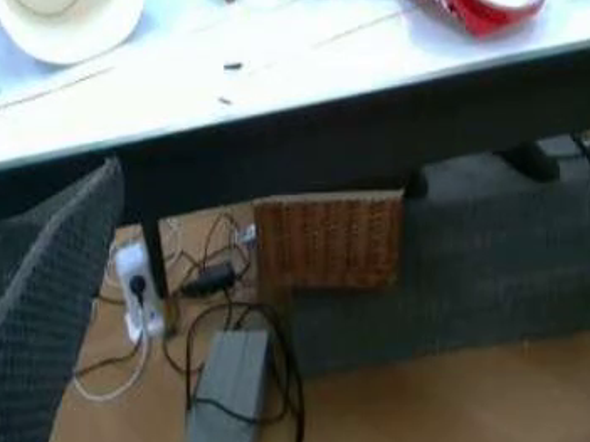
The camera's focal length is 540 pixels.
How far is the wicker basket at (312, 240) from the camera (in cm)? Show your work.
True size ~ 29.0 cm
Opposite edges: (258, 240), (400, 240)
Size in the image = 400 - 258 = 142 px
Distance from the camera = focal length * true size / size in the image = 540 * 29.0 / 142 = 110.3 cm
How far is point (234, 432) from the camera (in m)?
1.037
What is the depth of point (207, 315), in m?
1.333
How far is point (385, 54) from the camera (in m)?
0.279
